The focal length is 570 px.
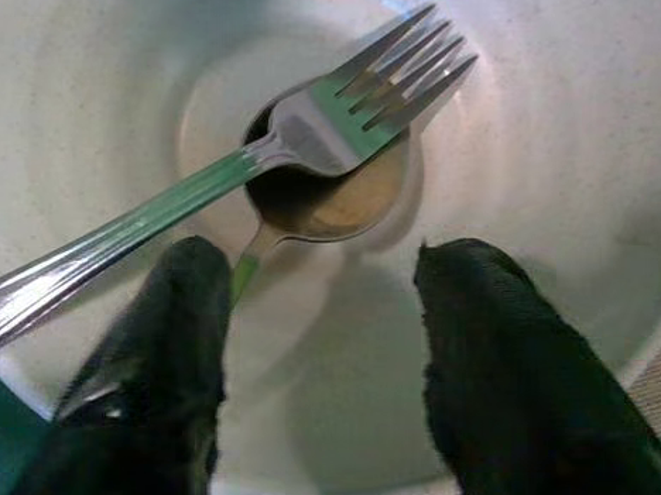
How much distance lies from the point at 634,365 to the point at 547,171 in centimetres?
5.3

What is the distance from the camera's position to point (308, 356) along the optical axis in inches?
5.26

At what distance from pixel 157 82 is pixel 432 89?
7.2cm

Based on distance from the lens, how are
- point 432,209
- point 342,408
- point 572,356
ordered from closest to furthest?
point 572,356
point 342,408
point 432,209

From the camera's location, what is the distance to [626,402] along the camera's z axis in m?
0.069

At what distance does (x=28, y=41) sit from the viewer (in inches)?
4.59

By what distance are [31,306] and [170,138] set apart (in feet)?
0.209

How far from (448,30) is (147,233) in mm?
94

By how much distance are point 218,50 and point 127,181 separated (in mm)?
44

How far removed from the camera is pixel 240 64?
0.503 ft

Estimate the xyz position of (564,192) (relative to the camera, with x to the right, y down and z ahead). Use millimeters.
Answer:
(55, -13, 138)

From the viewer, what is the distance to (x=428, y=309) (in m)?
0.098

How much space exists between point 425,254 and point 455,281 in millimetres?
17

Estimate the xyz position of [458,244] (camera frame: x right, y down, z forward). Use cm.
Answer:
(2.2, -0.1, 10.0)

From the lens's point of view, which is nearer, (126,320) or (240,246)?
(126,320)

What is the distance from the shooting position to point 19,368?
3.88 inches

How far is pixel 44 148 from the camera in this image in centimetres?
12.3

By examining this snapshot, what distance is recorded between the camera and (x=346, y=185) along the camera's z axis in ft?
0.489

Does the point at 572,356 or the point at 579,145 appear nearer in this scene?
the point at 572,356

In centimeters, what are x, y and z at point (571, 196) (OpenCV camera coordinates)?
(5.5, -1.2, 13.7)

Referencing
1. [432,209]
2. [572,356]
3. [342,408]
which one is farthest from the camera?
[432,209]

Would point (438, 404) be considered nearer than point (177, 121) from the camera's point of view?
Yes

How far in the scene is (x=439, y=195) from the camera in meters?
0.157
